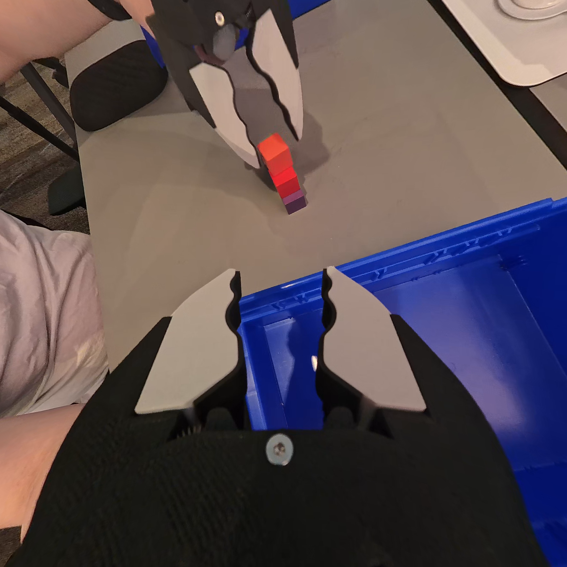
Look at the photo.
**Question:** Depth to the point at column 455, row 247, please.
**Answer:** 18.9 centimeters

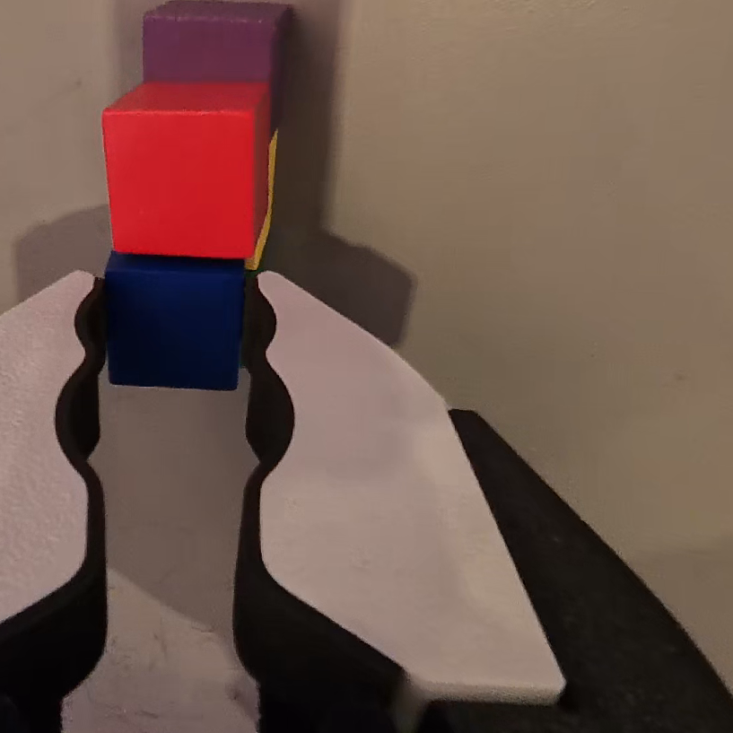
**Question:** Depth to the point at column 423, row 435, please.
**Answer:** 9.6 centimeters

